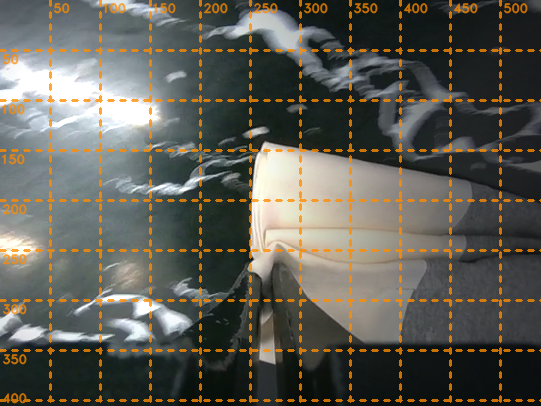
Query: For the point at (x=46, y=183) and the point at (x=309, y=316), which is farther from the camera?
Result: the point at (x=46, y=183)
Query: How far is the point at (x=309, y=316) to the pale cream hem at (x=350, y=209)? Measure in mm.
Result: around 60 millimetres
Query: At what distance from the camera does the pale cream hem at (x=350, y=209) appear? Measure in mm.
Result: around 144 millimetres
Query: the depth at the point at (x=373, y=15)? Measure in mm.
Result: around 127 millimetres
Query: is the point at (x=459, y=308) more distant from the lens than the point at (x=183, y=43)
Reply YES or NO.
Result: YES
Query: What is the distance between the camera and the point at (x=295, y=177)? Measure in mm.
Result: around 137 millimetres
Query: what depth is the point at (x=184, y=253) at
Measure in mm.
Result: around 144 millimetres
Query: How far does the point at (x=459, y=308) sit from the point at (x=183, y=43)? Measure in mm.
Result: around 142 millimetres
